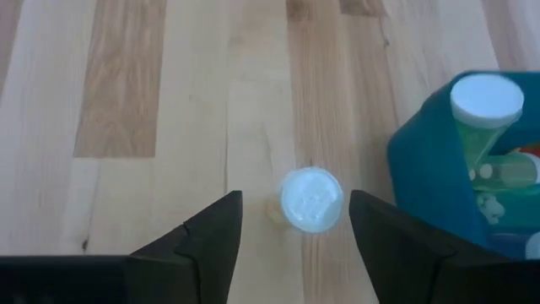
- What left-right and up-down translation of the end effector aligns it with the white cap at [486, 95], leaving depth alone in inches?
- Slide 3.4 in right and 1.5 in up.
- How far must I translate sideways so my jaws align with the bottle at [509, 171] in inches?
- It comes to 5.8 in right.
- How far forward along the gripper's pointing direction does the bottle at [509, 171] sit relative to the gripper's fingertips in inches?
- Close to 2.7 in.
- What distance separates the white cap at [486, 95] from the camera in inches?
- It's roughly 4.8 in from the lens.
